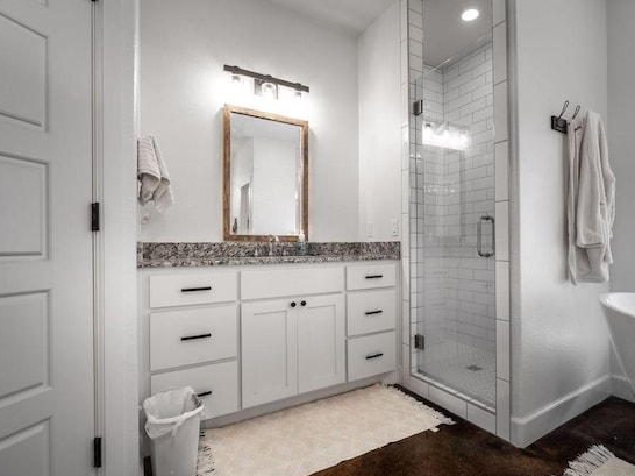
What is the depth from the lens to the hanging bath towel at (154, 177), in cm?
157.4
